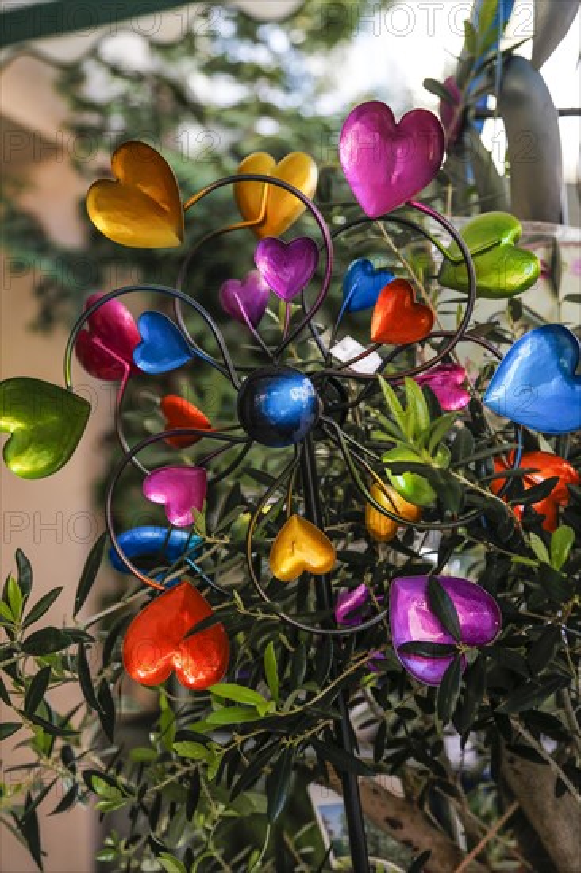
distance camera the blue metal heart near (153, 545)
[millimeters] 1146 mm.
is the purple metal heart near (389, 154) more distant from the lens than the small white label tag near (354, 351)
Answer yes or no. No.
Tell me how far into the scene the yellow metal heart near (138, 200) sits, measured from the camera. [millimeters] 997 mm.
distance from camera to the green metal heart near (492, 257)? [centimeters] 102.6 cm.
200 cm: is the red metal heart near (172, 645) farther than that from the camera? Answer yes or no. No.
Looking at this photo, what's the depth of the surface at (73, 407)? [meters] 0.969 m.
